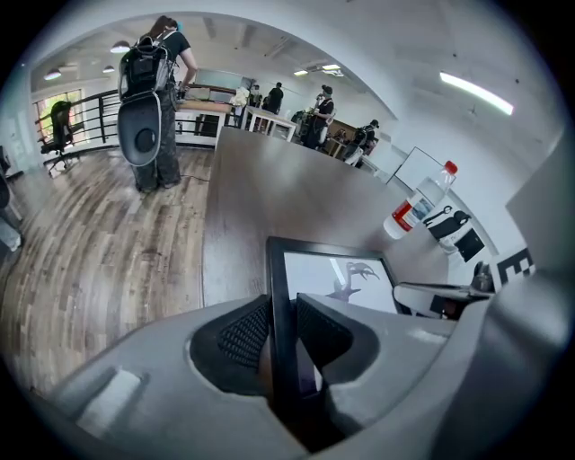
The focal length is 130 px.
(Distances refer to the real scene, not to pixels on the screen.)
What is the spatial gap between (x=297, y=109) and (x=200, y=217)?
19.107 feet

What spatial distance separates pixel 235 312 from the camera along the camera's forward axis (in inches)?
2.96

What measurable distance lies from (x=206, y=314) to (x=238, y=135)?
1.675ft

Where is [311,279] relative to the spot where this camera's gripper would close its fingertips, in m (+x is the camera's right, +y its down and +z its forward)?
(0.019, 0.000, 0.021)

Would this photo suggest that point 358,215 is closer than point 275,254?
No

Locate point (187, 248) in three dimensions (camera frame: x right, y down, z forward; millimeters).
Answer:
(-677, 148, 832)

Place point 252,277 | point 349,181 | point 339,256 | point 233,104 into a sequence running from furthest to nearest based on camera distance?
point 233,104
point 349,181
point 339,256
point 252,277

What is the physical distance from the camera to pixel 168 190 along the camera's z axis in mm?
1083

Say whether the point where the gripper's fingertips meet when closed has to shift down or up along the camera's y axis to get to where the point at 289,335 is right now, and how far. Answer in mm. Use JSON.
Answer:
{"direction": "down", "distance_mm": 38}

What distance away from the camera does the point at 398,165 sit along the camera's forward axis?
264.9 cm

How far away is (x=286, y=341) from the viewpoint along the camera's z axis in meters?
0.094

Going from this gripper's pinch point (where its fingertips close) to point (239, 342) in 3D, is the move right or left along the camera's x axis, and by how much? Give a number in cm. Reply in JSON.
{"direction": "left", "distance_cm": 3.5}

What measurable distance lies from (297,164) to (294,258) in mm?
315

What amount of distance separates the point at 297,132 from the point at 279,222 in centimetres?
583.2

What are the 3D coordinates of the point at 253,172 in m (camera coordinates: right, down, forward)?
(-0.059, -0.107, 0.252)

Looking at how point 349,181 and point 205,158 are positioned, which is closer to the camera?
point 349,181

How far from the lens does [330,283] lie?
13.4 centimetres

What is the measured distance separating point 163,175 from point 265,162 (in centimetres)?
133.6

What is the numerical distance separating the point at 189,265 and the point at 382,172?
13.815ft

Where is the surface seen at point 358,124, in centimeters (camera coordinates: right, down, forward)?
(230.4, -321.8, 334.1)

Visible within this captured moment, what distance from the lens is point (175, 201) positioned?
1036 mm

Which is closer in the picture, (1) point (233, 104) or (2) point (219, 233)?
(2) point (219, 233)

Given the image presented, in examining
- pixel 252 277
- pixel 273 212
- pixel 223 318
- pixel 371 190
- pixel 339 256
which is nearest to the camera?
pixel 223 318

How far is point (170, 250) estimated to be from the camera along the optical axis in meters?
0.769

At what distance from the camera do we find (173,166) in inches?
39.37

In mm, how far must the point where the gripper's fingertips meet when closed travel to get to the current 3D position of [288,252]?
43

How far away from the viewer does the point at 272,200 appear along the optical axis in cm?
21.1
